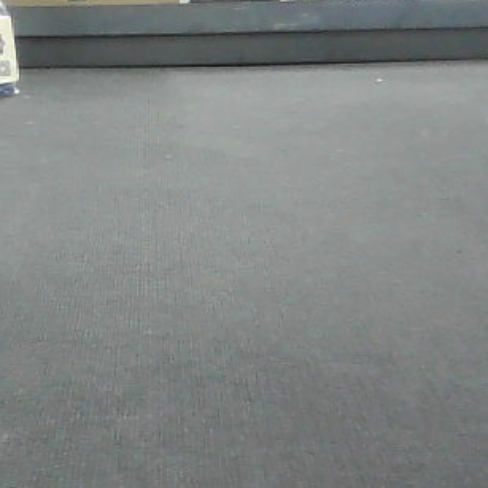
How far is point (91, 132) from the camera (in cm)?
74.1
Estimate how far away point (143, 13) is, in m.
1.01
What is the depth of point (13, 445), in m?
0.30
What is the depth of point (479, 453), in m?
0.30
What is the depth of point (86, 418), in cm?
32.2
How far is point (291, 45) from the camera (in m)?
1.02
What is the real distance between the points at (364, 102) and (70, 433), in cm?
61.8
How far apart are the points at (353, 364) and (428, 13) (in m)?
0.79
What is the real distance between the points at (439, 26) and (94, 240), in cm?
71.4
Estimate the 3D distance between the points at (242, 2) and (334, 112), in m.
0.30
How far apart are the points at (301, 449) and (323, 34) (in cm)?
82.2
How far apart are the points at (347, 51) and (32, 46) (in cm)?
41.3
